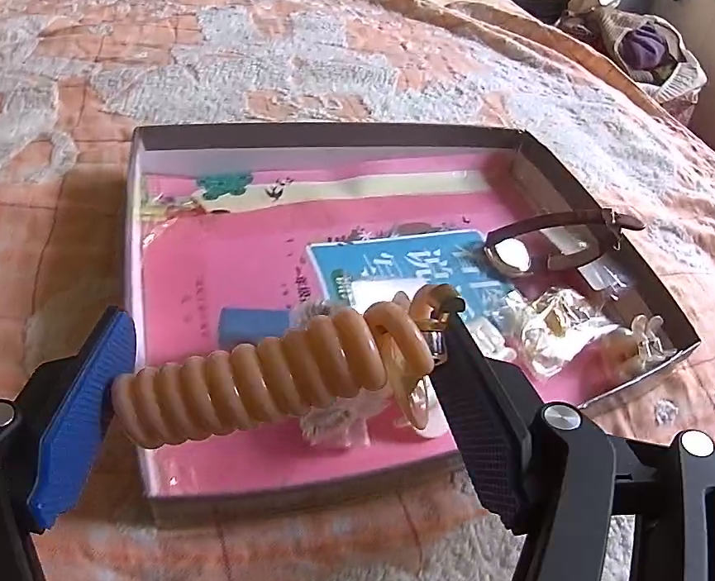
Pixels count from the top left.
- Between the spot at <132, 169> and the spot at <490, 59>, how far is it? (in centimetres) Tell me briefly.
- From the spot at <490, 59> to the spot at <132, 169> it is 50.7 cm.
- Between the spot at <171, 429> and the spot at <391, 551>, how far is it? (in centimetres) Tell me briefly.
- From the spot at <391, 551> to the spot at <171, 429> it is 13.9 cm.
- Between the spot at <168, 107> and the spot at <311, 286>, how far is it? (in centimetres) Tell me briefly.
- From the spot at <311, 286> to the spot at <168, 107> it is 20.4 cm.
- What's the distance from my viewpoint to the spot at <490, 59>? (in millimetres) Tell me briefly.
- The spot at <490, 59> is at a depth of 595 mm.
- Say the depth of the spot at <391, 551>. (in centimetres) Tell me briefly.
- Relative to the camera, the spot at <391, 551> sits at a depth of 19.4 cm.
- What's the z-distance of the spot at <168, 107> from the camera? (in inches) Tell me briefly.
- Relative to the camera, the spot at <168, 107> sits at a depth of 14.1 in.
